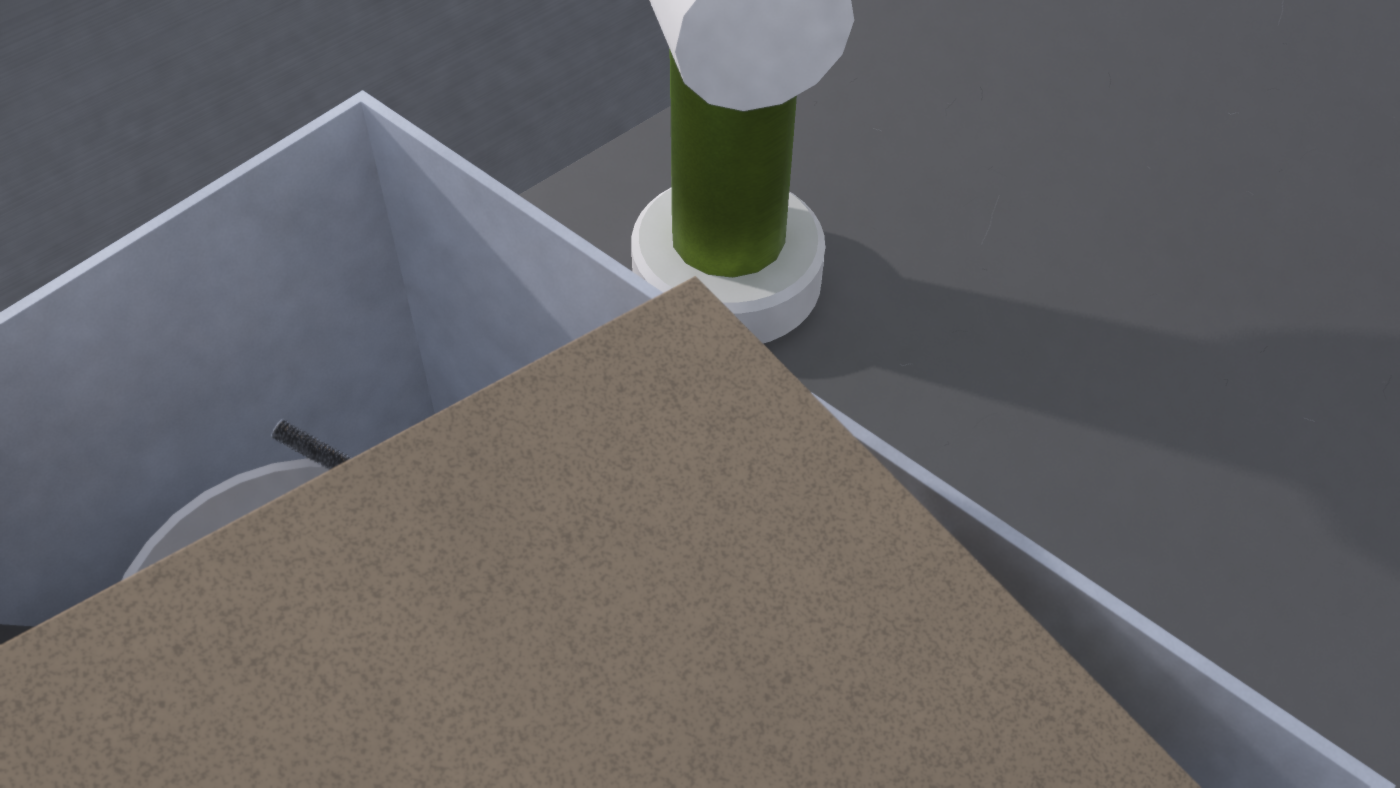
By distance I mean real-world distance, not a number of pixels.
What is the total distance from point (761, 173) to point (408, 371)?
0.189 meters

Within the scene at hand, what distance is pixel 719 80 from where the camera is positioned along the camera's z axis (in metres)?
0.585

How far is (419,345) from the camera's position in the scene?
24.06 inches

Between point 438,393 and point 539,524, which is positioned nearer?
point 539,524

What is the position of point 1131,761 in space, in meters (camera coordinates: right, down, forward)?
(0.106, 0.090, 0.339)

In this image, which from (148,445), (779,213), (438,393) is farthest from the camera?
(779,213)

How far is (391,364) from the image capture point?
60.4 centimetres

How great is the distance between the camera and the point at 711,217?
67.2 cm

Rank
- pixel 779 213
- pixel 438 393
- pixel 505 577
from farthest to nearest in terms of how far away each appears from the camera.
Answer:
pixel 779 213, pixel 438 393, pixel 505 577

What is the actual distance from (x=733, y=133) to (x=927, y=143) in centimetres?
22.8

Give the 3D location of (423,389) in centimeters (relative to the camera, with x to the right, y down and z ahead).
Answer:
(-12.7, -0.2, 63.3)

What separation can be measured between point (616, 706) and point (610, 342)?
0.345 feet

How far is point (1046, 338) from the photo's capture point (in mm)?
725

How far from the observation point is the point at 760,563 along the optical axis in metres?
0.343

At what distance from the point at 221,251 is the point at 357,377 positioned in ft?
0.365

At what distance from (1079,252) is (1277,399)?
13.3 cm

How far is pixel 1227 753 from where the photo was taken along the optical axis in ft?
1.237

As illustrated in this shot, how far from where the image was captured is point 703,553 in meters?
0.341

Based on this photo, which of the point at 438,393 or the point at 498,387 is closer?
the point at 498,387

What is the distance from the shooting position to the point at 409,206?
1.738 ft

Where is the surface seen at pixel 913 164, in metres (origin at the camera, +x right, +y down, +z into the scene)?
(0.126, -0.135, 0.809)

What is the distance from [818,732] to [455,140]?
963 millimetres
